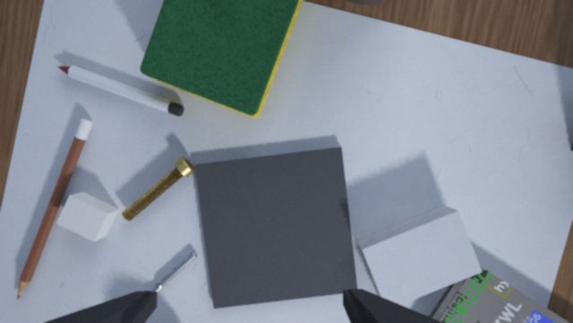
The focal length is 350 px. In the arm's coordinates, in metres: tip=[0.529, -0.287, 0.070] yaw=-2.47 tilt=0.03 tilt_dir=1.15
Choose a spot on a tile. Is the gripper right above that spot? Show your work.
Tile: pixel (277, 227)
Spot straight below the gripper: (265, 233)
Error right in the picture ~ 0.008 m
Error up in the picture ~ 0.004 m
Picture right, in the arm's axes = (cos(yaw), sin(yaw)) = (cos(-2.47), sin(-2.47)) = (-0.783, -0.622)
Picture up, in the arm's axes = (-sin(yaw), cos(yaw)) = (0.622, -0.783)
Move = error right * picture right + error up * picture up = 0.008 * (-0.783, -0.622) + 0.004 * (0.622, -0.783) = (-0.004, -0.008) m
New position = tip + move = (0.529, -0.287) + (-0.004, -0.008) = (0.525, -0.295) m
Length of the move = sqrt((-0.004)**2 + (-0.008)**2) = 0.009 m
Lined up (within 0.02 m)? 0.009 < 0.02, so yes
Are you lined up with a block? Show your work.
Block: pixel (419, 255)
Spot straight below the gripper: (265, 233)
Error right in the picture ~ 0.096 m
Error up in the picture ~ -0.010 m
Picture right, in the arm's axes = (cos(yaw), sin(yaw)) = (cos(-2.47), sin(-2.47)) = (-0.783, -0.622)
Picture up, in the arm's axes = (-sin(yaw), cos(yaw)) = (0.622, -0.783)
Move = error right * picture right + error up * picture up = 0.096 * (-0.783, -0.622) + (-0.010) * (0.622, -0.783) = (-0.081, -0.052) m
New position = tip + move = (0.529, -0.287) + (-0.081, -0.052) = (0.448, -0.339) m
Length of the move = sqrt((-0.081)**2 + (-0.052)**2) = 0.096 m
Lined up (within 0.02 m)? 0.096 >= 0.02, so no
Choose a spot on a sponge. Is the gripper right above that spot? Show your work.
Sponge: pixel (221, 48)
Spot straight below the gripper: (265, 233)
Error right in the picture ~ -0.022 m
Error up in the picture ~ 0.113 m
Picture right, in the arm's axes = (cos(yaw), sin(yaw)) = (cos(-2.47), sin(-2.47)) = (-0.783, -0.622)
Picture up, in the arm's axes = (-sin(yaw), cos(yaw)) = (0.622, -0.783)
Move = error right * picture right + error up * picture up = -0.022 * (-0.783, -0.622) + 0.113 * (0.622, -0.783) = (0.088, -0.075) m
New position = tip + move = (0.529, -0.287) + (0.088, -0.075) = (0.617, -0.362) m
Length of the move = sqrt(0.088**2 + (-0.075)**2) = 0.116 m
Lined up (within 0.02 m)? 0.116 >= 0.02, so no
